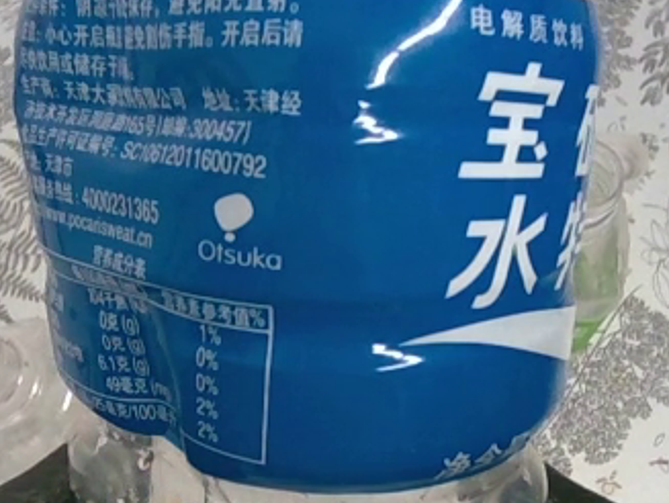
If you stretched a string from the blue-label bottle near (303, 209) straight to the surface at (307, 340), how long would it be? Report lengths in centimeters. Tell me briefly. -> roughly 1.1 cm
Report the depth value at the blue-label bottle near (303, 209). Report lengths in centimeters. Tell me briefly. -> Depth: 6.6 cm.
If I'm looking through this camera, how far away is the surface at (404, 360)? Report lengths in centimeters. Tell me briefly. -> 7.0 cm.
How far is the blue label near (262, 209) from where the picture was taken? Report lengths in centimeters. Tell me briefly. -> Estimated at 6.7 cm.
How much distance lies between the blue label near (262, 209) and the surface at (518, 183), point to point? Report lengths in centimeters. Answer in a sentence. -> I get 2.2 cm.
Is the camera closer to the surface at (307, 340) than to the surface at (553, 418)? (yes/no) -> yes
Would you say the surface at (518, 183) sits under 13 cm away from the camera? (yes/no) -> yes
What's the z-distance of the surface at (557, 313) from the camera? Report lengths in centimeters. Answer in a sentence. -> It's 8.1 cm away.
